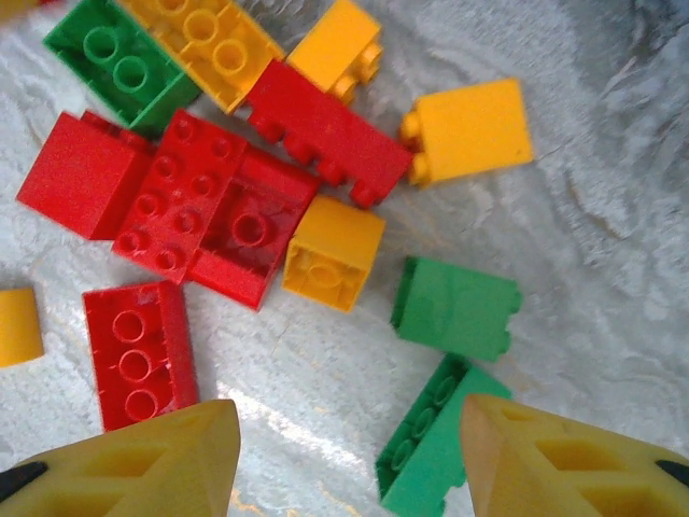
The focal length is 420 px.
As seen in the photo, from the red lego located at (137, 322) the gripper is off to the right.
Measured from the gripper's fingertips, the farther of the yellow-orange lego located at (334, 245) and the yellow brick located at (338, 54) is the yellow brick.
Vertical direction in the photo, the yellow brick located at (338, 54) to the red lego located at (137, 322): down.
